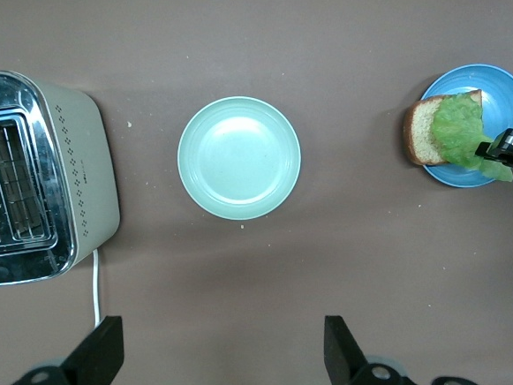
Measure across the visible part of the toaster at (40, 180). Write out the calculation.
True span ≈ 23.5 cm
Opposite edges: (40, 81), (40, 279)
Span in pixels = 279 − 81 = 198 px
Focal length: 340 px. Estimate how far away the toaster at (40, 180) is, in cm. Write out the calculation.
Depth = focal length × true span / span in pixels = 340 × 23.5 / 198 = 40.4 cm
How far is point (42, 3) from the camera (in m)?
0.528
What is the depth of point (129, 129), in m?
0.563
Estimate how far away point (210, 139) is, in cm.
56.0
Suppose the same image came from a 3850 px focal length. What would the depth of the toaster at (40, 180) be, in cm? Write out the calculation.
Depth = focal length × true span / span in pixels = 3850 × 23.5 / 198 = 456.9 cm
